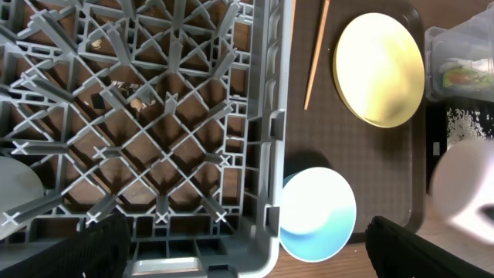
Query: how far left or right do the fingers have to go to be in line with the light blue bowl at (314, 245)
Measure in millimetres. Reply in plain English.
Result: The TCP must translate sideways to align with the light blue bowl, by 89 mm right.
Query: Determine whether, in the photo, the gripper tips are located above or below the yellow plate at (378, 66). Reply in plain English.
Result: In the photo, the gripper tips are below the yellow plate at (378, 66).
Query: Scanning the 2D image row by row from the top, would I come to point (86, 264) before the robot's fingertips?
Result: No.
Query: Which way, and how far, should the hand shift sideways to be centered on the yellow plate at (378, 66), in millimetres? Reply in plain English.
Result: The off-center distance of the yellow plate from the gripper centerline is 217 mm right.
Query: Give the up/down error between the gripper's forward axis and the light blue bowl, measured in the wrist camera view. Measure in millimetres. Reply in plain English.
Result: In end-effector coordinates, the vertical delta from the gripper's pointing axis to the light blue bowl is 205 mm down.
